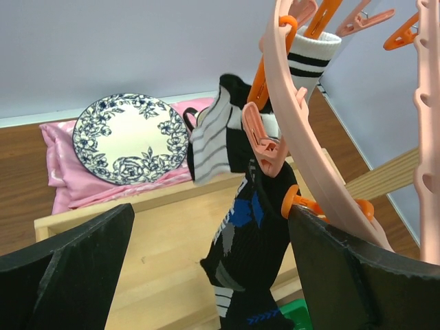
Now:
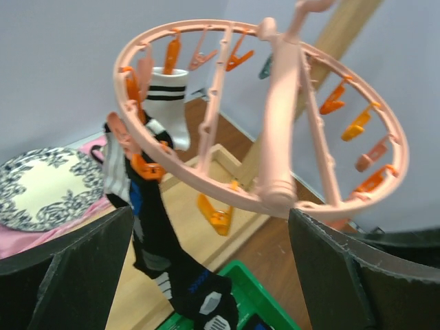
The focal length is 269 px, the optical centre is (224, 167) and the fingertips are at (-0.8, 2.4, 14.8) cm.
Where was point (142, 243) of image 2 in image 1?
[224, 257]
